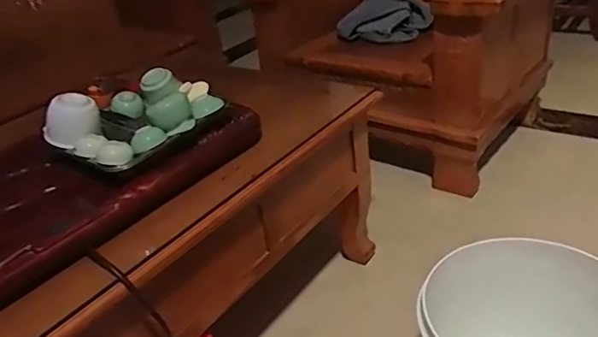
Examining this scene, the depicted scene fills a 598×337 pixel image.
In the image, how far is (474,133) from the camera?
146.2cm

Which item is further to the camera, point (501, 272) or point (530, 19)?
point (530, 19)

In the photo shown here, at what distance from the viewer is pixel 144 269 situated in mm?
762

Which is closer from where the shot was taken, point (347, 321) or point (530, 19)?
point (347, 321)

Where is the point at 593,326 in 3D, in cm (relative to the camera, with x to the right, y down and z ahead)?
(59.1, 31.7, 105.4)

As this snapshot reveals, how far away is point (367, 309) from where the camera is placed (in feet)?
4.73

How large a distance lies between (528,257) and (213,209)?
58.4 cm

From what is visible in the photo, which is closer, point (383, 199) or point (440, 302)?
point (440, 302)

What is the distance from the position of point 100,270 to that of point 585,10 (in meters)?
2.39

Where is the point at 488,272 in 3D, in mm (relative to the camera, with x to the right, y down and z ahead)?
(351, 193, 974)

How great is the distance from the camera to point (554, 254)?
3.213 ft

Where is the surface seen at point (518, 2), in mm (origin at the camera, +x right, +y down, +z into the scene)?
(612, -464, 1465)

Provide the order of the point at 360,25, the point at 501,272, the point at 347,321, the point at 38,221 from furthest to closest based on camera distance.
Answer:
the point at 360,25 > the point at 347,321 > the point at 501,272 > the point at 38,221

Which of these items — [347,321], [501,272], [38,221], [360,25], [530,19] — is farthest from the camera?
[360,25]

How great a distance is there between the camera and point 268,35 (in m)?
1.74

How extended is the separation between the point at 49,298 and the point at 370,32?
135.3 cm

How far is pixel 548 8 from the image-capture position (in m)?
1.63

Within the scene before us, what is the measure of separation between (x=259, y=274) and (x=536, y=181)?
99.6cm

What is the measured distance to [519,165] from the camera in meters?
1.67

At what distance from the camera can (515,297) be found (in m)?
1.01

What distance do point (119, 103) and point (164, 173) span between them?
21.3 cm

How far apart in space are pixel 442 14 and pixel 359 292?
768 mm

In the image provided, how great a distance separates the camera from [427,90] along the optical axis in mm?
1540
